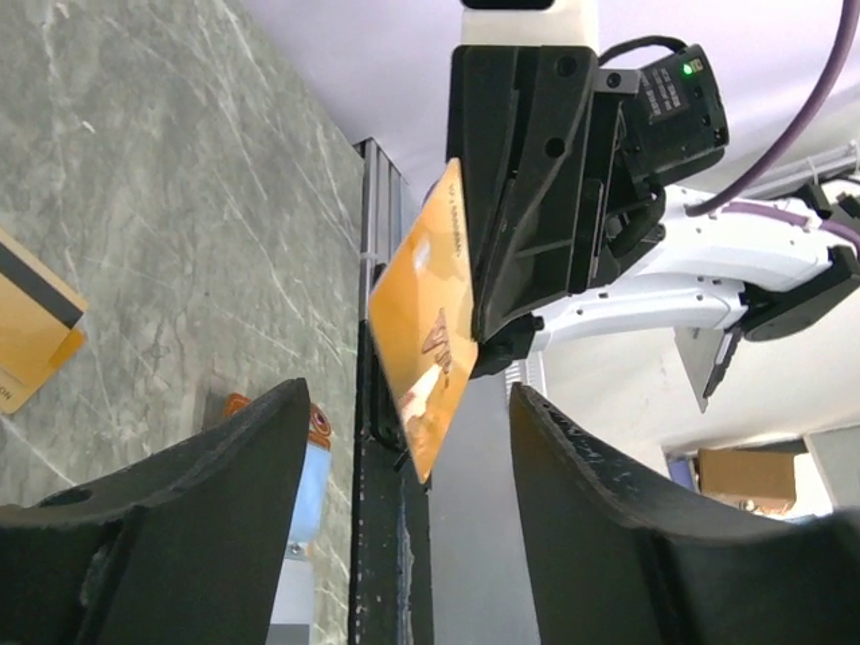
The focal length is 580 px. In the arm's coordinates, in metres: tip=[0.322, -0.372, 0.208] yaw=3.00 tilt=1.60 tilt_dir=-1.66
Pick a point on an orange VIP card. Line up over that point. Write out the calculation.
Orange VIP card: at (422, 292)
Spot straight below the gripper: (407, 393)
Offset right in the image ≈ -0.019 m (measured in the arm's xy plane; from this camera angle, the point appears right of the landing spot)
Offset up in the image ≈ 0.012 m
Image right, in the arm's axes = (cos(yaw), sin(yaw)) = (cos(3.00), sin(3.00)) = (-0.990, 0.141)
Image up, in the arm's axes = (-sin(yaw), cos(yaw)) = (-0.141, -0.990)
Move = offset right * image right + offset up * image up = -0.019 * (-0.990, 0.141) + 0.012 * (-0.141, -0.990) = (0.017, -0.015) m
New position = tip + move = (0.322, -0.372) + (0.017, -0.015) = (0.339, -0.387) m
Distance to move = sqrt(0.017^2 + (-0.015)^2) = 0.023 m
Already lined up (within 0.02 m)? 0.023 >= 0.02, so no
